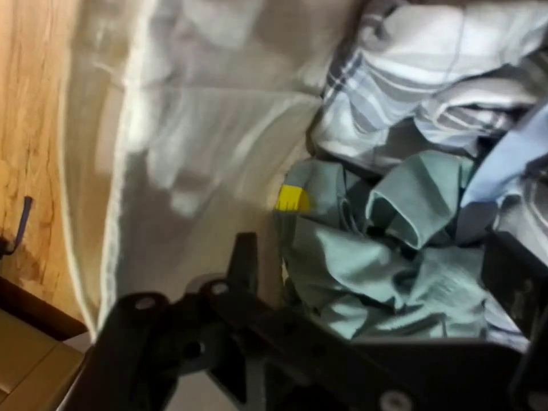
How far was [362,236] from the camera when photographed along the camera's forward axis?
0.25 metres

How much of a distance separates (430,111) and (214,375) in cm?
15.5

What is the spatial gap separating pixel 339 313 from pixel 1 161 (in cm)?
134.2

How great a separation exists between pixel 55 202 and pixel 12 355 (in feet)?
1.75

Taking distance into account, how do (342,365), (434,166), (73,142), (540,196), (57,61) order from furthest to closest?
(57,61) > (434,166) > (540,196) > (73,142) > (342,365)

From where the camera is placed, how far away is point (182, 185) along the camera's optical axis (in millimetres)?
133

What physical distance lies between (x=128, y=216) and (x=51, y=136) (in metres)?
1.23

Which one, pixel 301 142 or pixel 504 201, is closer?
pixel 504 201

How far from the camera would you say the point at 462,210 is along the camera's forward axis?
0.745ft

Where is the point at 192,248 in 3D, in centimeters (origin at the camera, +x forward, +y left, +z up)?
(15.8, 3.0, -1.6)

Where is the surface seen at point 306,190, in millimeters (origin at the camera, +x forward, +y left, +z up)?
(274, -22, 10)

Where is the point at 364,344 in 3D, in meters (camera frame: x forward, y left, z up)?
(0.096, -0.021, -0.032)

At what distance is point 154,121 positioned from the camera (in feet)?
0.34

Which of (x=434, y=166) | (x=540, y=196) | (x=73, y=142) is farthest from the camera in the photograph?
(x=434, y=166)

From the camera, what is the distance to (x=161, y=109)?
4.15 inches

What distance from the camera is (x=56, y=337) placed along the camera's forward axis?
59.90 inches

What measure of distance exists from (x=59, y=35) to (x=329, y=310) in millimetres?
1043

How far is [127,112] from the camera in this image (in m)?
0.10

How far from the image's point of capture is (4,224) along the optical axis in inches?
56.02

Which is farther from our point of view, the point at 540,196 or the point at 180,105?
the point at 540,196

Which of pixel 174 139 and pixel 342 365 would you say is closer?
pixel 342 365

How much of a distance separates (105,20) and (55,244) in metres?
1.48

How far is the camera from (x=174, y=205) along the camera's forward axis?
0.13m
